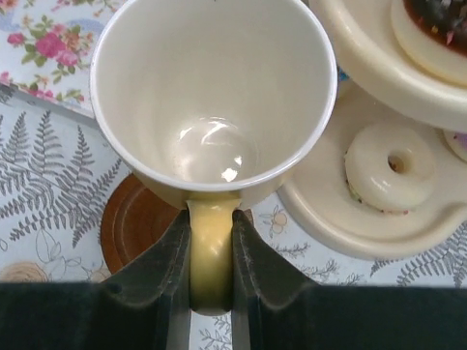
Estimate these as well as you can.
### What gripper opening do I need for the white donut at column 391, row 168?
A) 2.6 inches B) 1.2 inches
A)

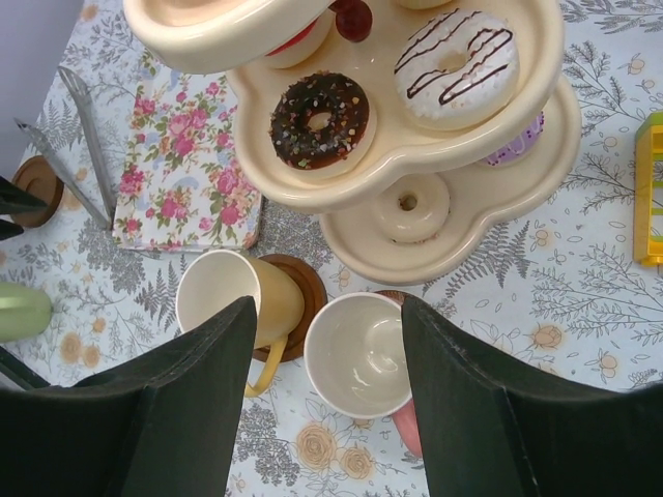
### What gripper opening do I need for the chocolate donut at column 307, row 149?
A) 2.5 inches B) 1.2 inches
A)

